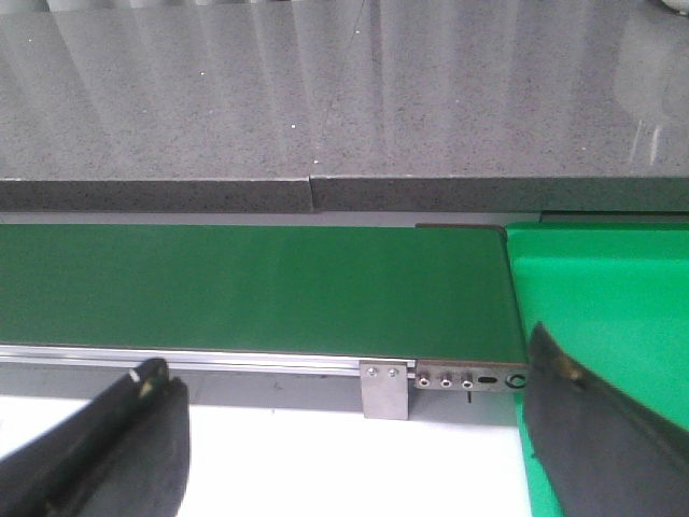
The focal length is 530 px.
Operator: Which of the point at (83, 170) and the point at (651, 17) is at the front, depth-wise? Tell me briefly.
Robot: The point at (83, 170), by the look of it.
Operator: Determine the distance from the point at (651, 17) to the point at (659, 45). Tell me briefly.
Robot: Looks like 12.6 centimetres.
Operator: Could you estimate how far the point at (326, 337) is from the camera? Tell me briefly.
Robot: About 38.9 centimetres from the camera.
Operator: Is the point at (659, 45) or is the point at (612, 420) the farther one from the camera? Tell me briefly.
Robot: The point at (659, 45) is further.
Operator: Is the point at (374, 334) located more distant from the camera compared to the point at (341, 169)? Reply YES or NO.
Robot: NO
Operator: The point at (83, 170) to the point at (326, 337), how far? Tell me briefly.
Robot: Around 34.2 centimetres.
Operator: I need the actual distance from the point at (341, 169) to the point at (374, 334), not the on-screen one. Tell me briefly.
Robot: It comes to 19.6 centimetres.
